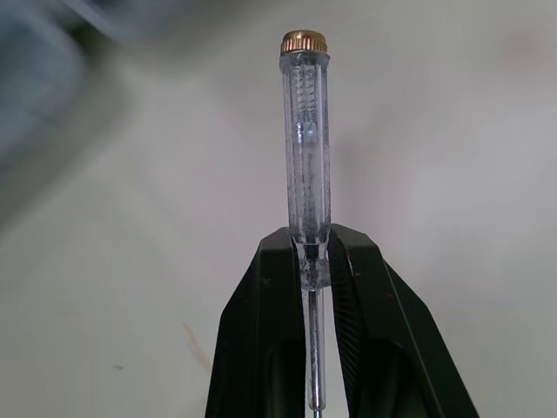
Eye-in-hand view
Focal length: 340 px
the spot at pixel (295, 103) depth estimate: 89 mm.
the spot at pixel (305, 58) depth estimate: 86 mm.
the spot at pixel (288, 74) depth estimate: 88 mm.
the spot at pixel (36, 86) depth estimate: 120 mm.
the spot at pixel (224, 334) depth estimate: 63 mm.
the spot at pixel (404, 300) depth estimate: 65 mm.
